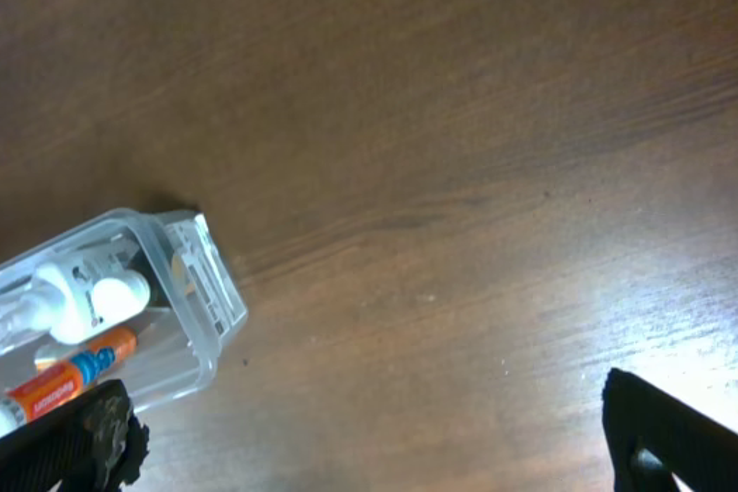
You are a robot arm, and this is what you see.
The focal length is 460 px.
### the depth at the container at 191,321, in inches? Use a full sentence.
The range from the camera to the container at 191,321 is 12.0 inches.

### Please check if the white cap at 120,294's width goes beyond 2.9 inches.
no

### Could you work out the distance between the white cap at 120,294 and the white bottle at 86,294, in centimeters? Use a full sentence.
distance from the white cap at 120,294 to the white bottle at 86,294 is roughly 4.7 centimeters

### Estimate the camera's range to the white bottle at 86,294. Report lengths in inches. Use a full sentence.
The distance from the camera to the white bottle at 86,294 is 12.4 inches.

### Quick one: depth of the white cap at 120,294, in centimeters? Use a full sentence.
Along the camera's viewing axis, the white cap at 120,294 is 28.6 centimeters out.

